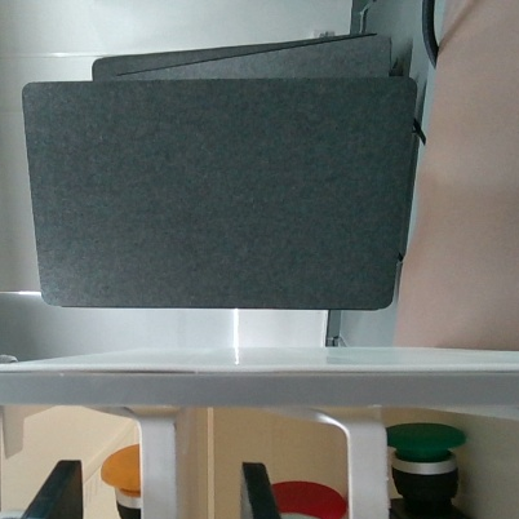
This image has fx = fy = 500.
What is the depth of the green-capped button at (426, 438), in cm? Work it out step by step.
Real span: about 1.8 cm
Edge pixels: (426, 424), (426, 461)
Span in pixels = 461 - 424 = 37 px
Distance from the camera = focal length * real span / span in pixels = 500 * 1.8 / 37 = 24.3 cm
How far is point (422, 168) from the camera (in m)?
0.518
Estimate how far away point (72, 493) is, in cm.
14.9
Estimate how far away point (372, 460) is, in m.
0.157
